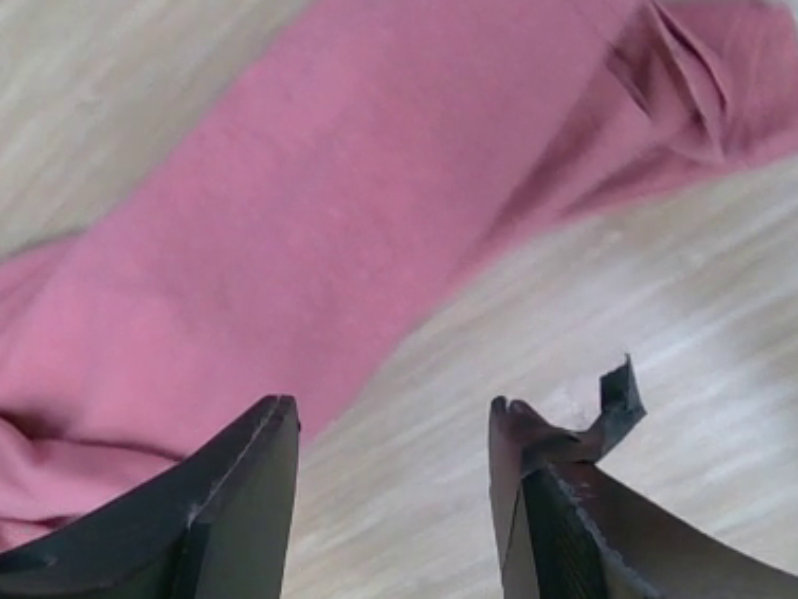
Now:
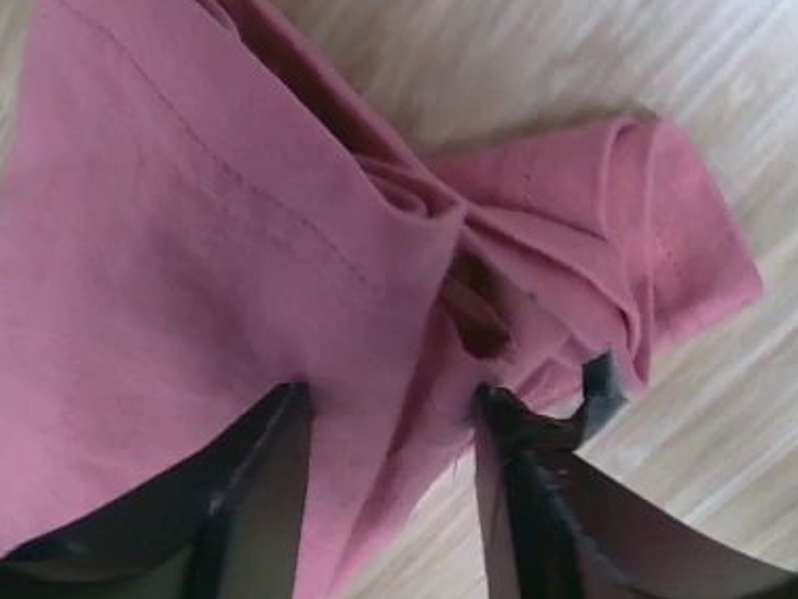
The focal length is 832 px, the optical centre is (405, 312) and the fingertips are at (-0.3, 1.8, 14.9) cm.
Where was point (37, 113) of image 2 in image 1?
out of view
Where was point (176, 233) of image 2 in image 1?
out of view
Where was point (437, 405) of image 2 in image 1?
[607, 136]
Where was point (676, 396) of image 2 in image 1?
[737, 219]
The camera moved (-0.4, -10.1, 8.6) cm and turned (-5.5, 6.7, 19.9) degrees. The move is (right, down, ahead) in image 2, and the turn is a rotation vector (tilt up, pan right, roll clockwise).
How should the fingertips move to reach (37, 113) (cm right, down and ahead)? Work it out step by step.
Same point in image 1: out of view, so can't triangulate
Depth by eye ≈ 14.1 cm
Right of the camera = (x - centre x) * depth / focal length = (37 - 405) * 14.1 / 832 = -6.2 cm
Down from the camera = (y - centre y) * depth / focal length = (113 - 312) * 14.1 / 832 = -3.4 cm
Offset = (right, down, depth) - fingertips = (-6.2, -3.4, 14.1) - (-0.3, 1.8, 14.9) = (-5.9, -5.2, -0.8) cm
Between the fingers? no
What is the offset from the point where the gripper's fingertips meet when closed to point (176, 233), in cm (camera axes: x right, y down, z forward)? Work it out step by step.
Same point in image 1: out of view, so can't triangulate
Depth by eye ≈ 13.5 cm
Right of the camera = (x - centre x) * depth / focal length = (176 - 405) * 13.5 / 832 = -3.7 cm
Down from the camera = (y - centre y) * depth / focal length = (233 - 312) * 13.5 / 832 = -1.3 cm
Offset = (right, down, depth) - fingertips = (-3.7, -1.3, 13.5) - (-0.3, 1.8, 14.9) = (-3.4, -3.1, -1.4) cm
Between the fingers? no
